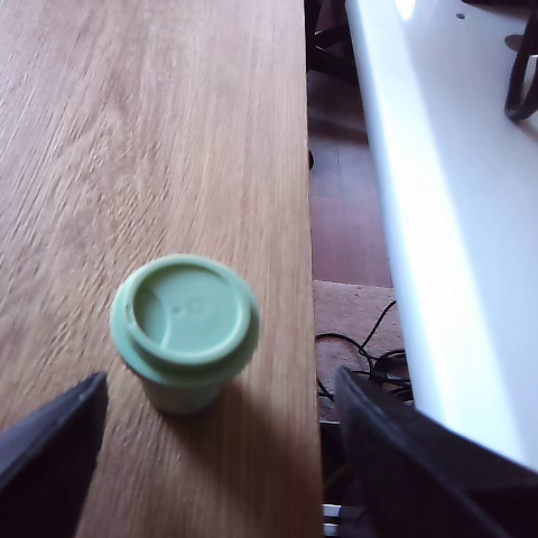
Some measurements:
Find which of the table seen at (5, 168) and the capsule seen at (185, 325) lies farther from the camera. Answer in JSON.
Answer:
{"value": "table"}
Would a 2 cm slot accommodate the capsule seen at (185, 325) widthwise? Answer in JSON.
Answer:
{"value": false}
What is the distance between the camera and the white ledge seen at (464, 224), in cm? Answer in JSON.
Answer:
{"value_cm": 19.3}
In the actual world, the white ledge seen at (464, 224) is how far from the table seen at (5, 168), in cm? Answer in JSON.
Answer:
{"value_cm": 17.7}
